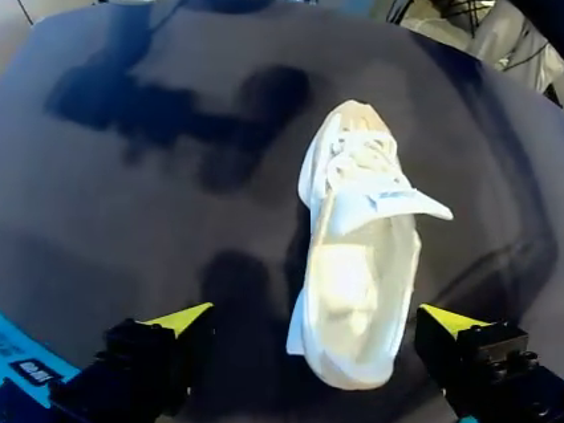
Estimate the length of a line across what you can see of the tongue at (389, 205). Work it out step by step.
Physical size ≈ 6.4 cm
Edge pixels: (332, 214), (433, 199)
Size in the image = √((433 − 332)² + (214 − 199)²) = 102 px
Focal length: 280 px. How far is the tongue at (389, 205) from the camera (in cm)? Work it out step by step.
Distance from the camera = focal length × physical size / size in the image = 280 × 6.4 / 102 = 17.6 cm
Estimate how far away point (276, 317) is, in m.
0.271
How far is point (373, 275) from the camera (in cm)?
26.8
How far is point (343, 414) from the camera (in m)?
0.246
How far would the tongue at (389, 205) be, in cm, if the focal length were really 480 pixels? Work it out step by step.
Distance from the camera = focal length × physical size / size in the image = 480 × 6.4 / 102 = 30.1 cm
